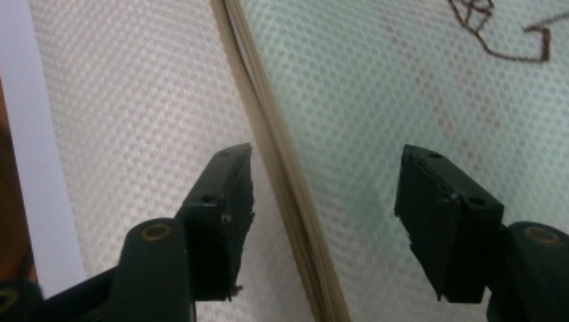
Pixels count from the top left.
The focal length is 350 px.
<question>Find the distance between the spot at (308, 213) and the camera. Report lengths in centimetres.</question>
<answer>14.0 cm</answer>
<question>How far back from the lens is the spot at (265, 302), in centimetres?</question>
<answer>13.7 cm</answer>
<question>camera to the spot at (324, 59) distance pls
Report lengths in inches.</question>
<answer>5.9 in</answer>
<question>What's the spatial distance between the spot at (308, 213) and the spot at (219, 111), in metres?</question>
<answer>0.058 m</answer>
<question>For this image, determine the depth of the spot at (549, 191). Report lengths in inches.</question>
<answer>5.6 in</answer>
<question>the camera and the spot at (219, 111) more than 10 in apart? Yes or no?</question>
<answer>No</answer>
